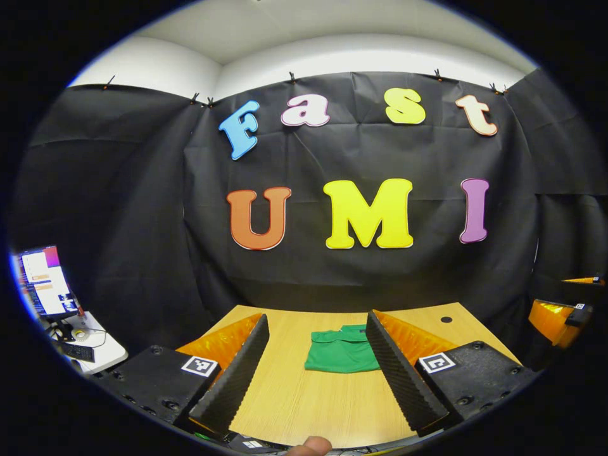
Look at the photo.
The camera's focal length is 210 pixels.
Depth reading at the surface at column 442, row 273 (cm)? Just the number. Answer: 67.2
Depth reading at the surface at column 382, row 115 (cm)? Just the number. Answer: 69.2
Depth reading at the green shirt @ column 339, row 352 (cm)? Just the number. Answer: 51.8
